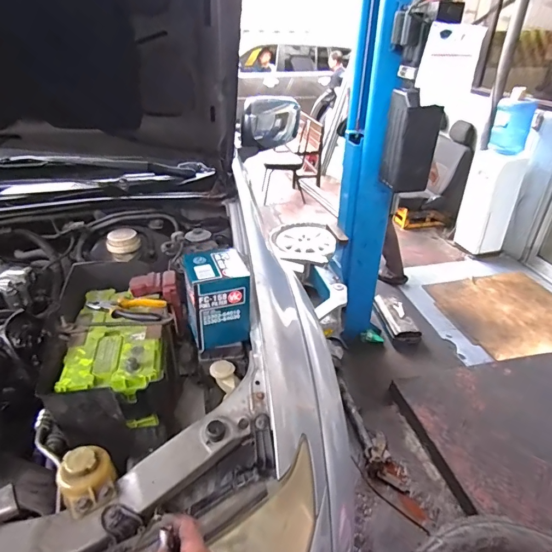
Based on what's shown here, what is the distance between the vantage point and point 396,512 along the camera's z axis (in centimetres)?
168.5

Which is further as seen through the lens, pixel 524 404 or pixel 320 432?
pixel 524 404

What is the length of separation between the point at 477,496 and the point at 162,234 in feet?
5.26

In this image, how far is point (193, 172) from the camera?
1189 mm

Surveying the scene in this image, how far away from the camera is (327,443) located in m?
0.80

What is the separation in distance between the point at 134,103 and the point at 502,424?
204.2cm

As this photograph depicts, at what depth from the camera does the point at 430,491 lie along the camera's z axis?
5.756ft

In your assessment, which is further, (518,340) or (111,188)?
(518,340)

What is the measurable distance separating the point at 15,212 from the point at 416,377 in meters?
2.07

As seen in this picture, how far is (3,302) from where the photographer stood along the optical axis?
0.86 meters

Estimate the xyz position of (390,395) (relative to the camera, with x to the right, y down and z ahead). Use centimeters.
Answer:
(61.3, 63.6, 212.6)

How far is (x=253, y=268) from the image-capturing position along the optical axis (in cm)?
88.3

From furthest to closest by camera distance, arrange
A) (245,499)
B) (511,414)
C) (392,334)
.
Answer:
(392,334)
(511,414)
(245,499)

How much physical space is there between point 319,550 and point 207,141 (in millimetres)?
919

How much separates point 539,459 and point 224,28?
206.6cm

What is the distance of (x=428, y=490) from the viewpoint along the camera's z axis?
1761mm

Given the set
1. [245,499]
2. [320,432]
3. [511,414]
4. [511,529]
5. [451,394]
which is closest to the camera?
[245,499]

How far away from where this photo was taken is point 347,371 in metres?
2.48

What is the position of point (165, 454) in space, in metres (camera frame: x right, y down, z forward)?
(-0.170, 0.275, 0.614)

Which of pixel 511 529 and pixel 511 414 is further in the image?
pixel 511 414

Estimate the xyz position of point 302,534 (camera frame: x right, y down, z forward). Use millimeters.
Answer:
(44, 431, 664)

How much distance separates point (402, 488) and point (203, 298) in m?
1.54

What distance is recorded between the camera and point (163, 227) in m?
1.13
